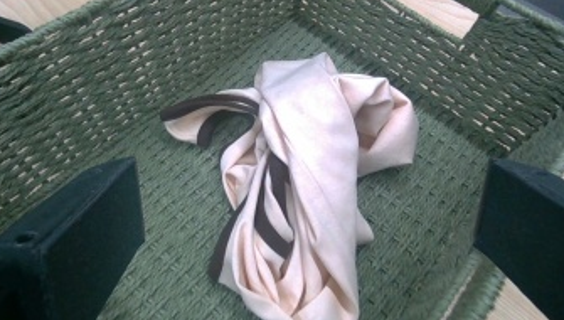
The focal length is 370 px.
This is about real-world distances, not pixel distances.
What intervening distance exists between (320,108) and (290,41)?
0.156 meters

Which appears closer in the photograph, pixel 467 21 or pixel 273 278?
pixel 273 278

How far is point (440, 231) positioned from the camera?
0.281 m

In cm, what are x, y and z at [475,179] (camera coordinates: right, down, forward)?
(16.0, 1.6, 30.5)

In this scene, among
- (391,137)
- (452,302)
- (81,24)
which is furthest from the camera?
(391,137)

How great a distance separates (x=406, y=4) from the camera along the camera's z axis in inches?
16.45

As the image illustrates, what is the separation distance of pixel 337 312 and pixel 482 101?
0.694 ft

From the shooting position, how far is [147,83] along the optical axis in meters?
0.285

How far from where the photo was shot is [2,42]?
0.326 metres

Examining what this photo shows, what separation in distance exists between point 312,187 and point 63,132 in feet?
0.585

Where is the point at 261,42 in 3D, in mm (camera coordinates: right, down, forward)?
(-20, -118, 363)

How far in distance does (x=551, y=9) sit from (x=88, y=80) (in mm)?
1694

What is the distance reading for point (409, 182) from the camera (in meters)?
0.299

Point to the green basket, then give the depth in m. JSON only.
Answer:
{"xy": [174, 37], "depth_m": 0.274}

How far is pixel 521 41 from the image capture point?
256 mm

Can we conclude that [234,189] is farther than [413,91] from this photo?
No

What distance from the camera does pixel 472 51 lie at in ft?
0.940

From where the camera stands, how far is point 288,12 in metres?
0.378
